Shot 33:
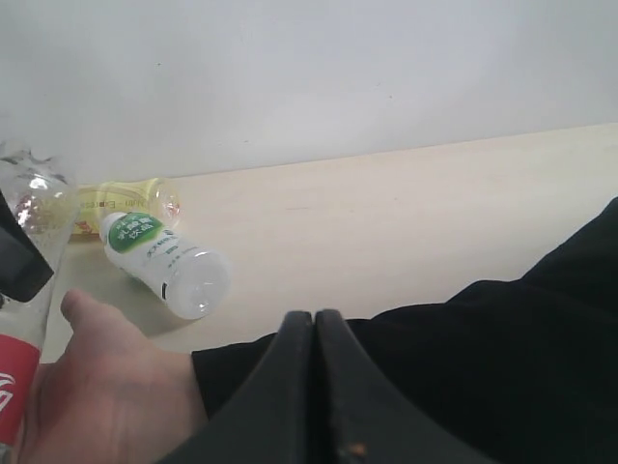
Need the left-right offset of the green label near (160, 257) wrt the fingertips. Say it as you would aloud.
Twelve centimetres to the left
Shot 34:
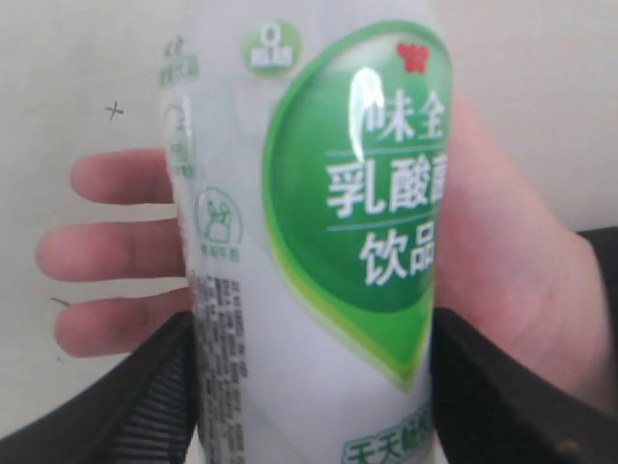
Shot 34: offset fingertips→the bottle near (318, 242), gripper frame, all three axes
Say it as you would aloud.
Zero centimetres to the right, four centimetres up, two centimetres back
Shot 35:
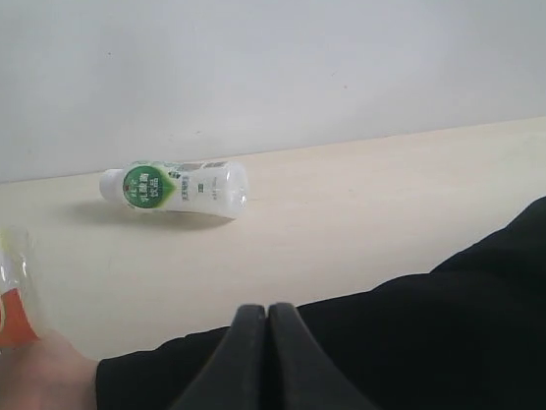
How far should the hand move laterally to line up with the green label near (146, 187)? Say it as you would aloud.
Twelve centimetres to the left
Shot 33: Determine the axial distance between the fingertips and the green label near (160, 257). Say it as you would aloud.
Twenty-six centimetres
